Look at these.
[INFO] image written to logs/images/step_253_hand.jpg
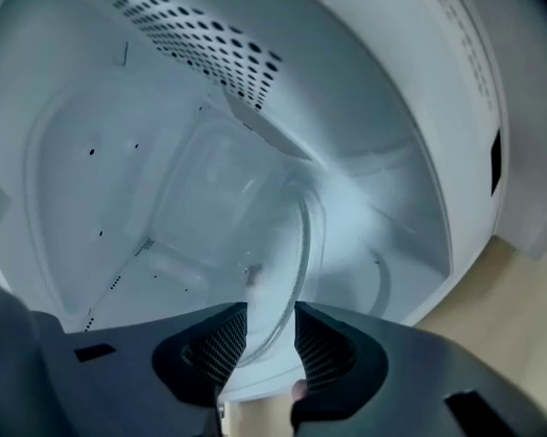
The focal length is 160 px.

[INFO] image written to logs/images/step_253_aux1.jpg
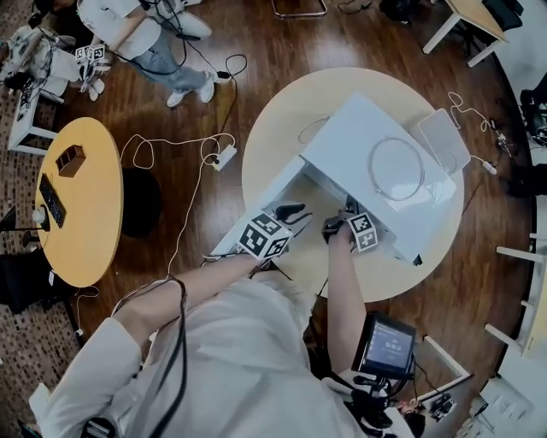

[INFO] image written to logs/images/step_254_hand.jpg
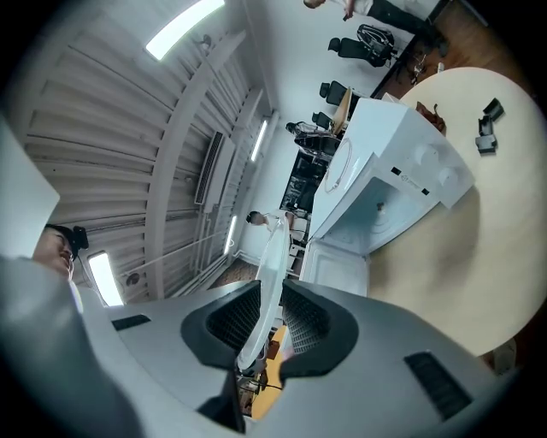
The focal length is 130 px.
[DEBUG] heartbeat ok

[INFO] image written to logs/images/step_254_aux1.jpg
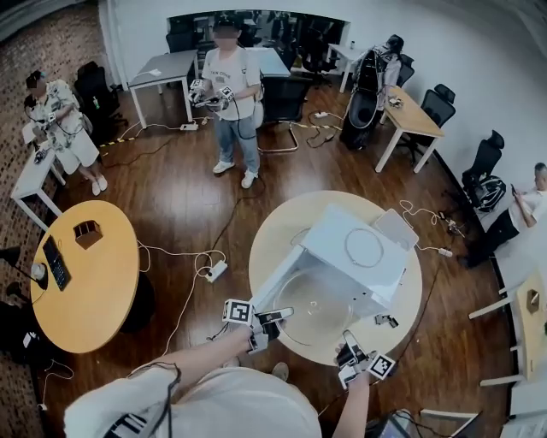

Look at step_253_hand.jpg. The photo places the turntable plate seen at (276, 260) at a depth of 18 cm.
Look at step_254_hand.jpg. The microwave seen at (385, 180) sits 21 cm from the camera.
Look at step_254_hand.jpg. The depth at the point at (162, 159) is 137 cm.
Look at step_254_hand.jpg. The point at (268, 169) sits 426 cm from the camera.
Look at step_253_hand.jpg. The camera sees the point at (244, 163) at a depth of 23 cm.
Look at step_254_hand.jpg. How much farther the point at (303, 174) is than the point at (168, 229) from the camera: 231 cm.
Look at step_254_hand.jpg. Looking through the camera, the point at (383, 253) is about 35 cm away.
